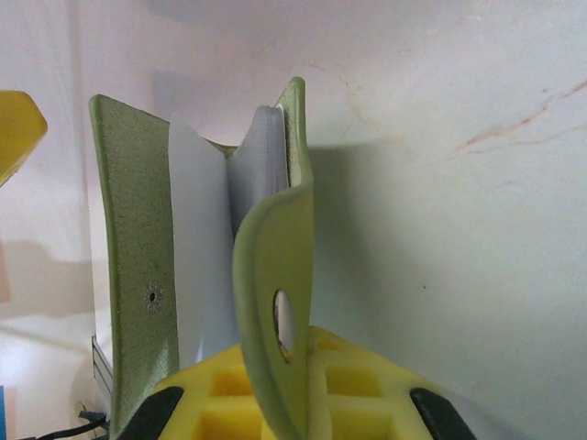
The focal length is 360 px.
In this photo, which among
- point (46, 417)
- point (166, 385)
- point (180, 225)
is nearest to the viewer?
point (166, 385)

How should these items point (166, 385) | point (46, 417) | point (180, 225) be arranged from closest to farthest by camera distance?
1. point (166, 385)
2. point (180, 225)
3. point (46, 417)

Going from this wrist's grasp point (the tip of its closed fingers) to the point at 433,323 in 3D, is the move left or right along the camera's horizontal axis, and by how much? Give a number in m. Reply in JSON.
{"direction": "right", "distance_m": 0.035}

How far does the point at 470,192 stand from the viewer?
8.2 centimetres

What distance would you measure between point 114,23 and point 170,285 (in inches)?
15.17

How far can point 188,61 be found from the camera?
214 millimetres

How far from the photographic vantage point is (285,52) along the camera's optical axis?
0.136 m

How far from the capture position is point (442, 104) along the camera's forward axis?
87mm

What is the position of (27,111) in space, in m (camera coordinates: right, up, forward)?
(-0.094, 0.039, 0.127)

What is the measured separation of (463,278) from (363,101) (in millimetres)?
57

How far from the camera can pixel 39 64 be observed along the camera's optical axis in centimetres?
59.0

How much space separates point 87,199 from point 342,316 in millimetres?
634

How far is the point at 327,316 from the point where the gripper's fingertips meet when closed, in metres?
0.032

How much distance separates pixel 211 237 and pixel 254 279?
56mm

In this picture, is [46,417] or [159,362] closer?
[159,362]

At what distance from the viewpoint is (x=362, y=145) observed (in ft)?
0.353

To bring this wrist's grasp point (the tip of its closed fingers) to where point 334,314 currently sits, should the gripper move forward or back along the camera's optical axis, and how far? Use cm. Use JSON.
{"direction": "forward", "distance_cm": 2.7}

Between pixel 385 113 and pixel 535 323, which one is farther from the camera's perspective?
pixel 385 113

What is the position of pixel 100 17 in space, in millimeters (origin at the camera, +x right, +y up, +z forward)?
(-232, 245, 433)

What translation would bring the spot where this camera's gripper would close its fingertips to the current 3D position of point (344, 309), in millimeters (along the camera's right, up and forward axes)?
(16, 5, 23)

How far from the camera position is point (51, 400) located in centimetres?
59.0

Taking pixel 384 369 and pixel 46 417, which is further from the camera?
pixel 46 417

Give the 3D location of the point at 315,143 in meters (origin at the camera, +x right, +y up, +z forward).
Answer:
(0.008, 0.026, 0.125)

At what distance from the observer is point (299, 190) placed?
7.3cm

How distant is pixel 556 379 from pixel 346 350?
0.041 meters

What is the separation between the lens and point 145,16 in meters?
0.281
